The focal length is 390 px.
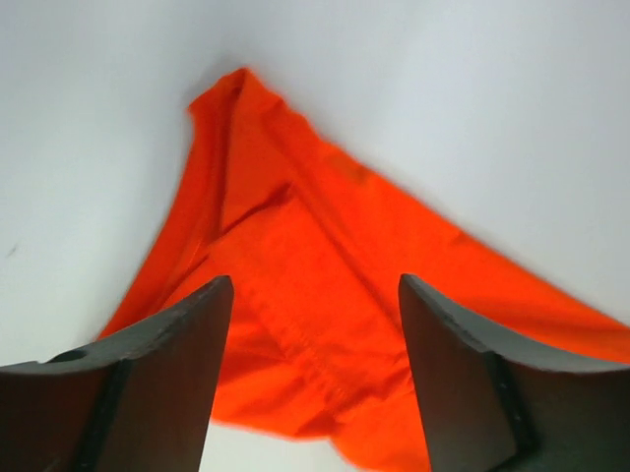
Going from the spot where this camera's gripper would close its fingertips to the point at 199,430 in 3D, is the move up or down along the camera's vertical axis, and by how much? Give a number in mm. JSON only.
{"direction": "down", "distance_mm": 39}

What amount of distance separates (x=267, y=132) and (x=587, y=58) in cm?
25.9

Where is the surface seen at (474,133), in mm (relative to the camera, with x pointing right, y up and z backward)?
(116, 78, -280)

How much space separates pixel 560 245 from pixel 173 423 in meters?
0.326

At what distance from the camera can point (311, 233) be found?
0.253m

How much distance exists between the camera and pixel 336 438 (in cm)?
28.8

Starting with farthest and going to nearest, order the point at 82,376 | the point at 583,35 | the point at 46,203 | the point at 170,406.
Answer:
the point at 583,35, the point at 46,203, the point at 170,406, the point at 82,376

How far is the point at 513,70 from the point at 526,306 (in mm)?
184

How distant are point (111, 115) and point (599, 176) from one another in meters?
0.372

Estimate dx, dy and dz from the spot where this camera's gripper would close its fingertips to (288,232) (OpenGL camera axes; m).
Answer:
(-0.017, 0.022, -0.100)

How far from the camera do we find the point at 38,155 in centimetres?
23.0

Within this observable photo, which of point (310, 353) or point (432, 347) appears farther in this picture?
point (310, 353)

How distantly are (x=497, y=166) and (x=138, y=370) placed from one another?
28.7 cm

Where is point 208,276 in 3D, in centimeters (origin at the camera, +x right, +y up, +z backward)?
(-7.1, -2.4, -24.6)

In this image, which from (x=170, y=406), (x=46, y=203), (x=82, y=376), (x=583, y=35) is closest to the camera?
(x=82, y=376)

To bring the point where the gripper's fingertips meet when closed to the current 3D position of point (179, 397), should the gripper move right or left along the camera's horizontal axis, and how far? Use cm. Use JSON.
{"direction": "left", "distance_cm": 3.3}

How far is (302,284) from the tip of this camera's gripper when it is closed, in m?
0.110

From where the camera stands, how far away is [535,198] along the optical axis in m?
0.301

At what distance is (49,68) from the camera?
22.5cm

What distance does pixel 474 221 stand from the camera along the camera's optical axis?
0.292m

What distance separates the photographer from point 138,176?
243 millimetres

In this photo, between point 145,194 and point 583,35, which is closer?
point 145,194

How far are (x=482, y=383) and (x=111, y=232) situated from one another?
0.237 meters

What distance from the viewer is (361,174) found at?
26.0 cm

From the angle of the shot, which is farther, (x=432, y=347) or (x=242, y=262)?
(x=242, y=262)

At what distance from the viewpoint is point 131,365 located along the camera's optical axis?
0.233 feet

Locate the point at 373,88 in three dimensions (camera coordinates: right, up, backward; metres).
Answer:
(0.038, 0.103, -0.261)
